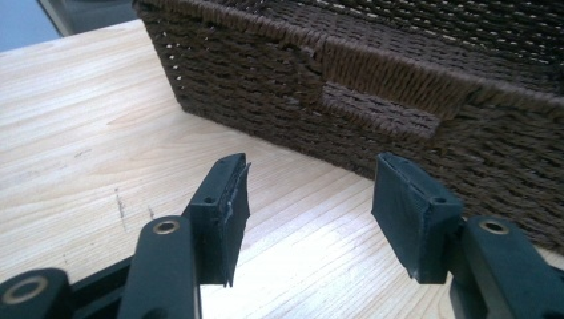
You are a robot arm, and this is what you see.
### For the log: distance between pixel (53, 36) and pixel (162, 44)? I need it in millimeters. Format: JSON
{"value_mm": 1376}

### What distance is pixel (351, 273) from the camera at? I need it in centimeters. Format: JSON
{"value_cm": 20.7}

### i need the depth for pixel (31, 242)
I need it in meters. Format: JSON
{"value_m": 0.213}

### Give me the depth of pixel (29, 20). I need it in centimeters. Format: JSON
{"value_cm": 113.9}

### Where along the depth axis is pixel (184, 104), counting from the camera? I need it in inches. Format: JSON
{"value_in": 11.2}

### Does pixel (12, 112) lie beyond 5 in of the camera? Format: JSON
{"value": true}

